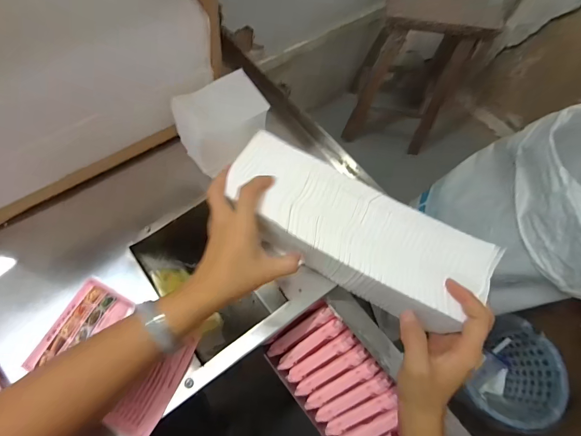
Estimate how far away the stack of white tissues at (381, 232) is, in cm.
36.2
